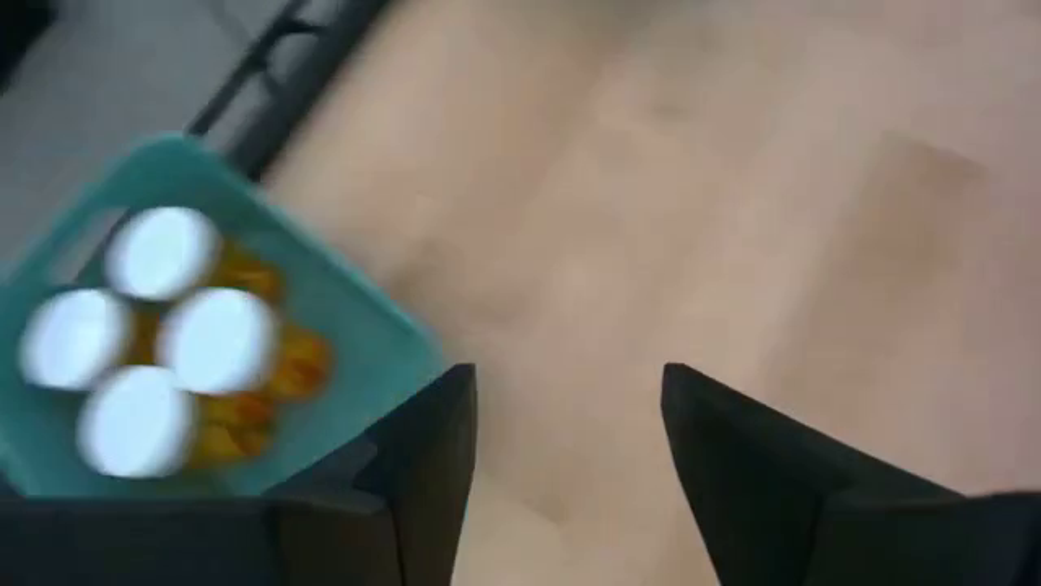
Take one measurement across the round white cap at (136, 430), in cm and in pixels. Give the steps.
Physical span ≈ 4.4 cm
Opposite edges: (136, 367), (136, 477)
Apparent span = 477 − 367 = 110 px
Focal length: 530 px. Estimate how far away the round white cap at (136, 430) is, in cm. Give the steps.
Distance = focal length × physical span / apparent span = 530 × 4.4 / 110 = 21.2 cm
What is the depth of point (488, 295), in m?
0.27
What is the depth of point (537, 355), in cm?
26.1
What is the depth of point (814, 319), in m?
0.24
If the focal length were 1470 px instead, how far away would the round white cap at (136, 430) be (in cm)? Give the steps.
Distance = focal length × physical span / apparent span = 1470 × 4.4 / 110 = 58.8 cm
